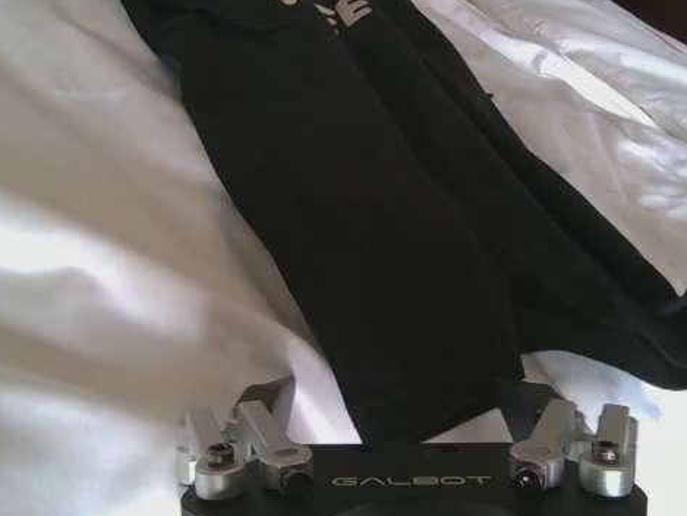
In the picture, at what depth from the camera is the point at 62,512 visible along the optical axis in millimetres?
153

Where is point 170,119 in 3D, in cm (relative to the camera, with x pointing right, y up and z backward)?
(-8.8, 7.1, -29.8)

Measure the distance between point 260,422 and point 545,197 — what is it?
31.1cm

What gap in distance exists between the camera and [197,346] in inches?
8.04

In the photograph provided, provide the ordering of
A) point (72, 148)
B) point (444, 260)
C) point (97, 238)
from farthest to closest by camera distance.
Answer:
point (444, 260), point (72, 148), point (97, 238)

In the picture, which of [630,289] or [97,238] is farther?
[630,289]

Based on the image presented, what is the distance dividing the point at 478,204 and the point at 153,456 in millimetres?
273

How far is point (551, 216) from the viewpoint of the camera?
1.276 feet

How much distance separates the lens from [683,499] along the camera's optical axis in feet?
1.00

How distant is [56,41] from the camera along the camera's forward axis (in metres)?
0.31

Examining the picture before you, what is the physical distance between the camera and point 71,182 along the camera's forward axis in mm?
234

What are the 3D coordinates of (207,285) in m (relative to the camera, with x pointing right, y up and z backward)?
(-0.052, -0.011, -0.224)

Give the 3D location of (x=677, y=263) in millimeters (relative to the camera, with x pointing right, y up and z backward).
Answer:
(293, -5, -493)

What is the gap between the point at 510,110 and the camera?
59.3 centimetres

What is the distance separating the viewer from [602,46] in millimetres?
962

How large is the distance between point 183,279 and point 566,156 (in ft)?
1.48

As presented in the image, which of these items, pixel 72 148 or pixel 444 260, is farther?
pixel 444 260

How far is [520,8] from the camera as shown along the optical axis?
1.09 m

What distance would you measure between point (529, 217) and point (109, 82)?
262mm

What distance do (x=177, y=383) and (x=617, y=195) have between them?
1.698 feet

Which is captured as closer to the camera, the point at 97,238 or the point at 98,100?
the point at 97,238

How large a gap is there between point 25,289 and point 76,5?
232 mm

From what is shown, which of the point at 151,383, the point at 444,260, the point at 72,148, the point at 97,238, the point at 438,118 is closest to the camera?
the point at 151,383
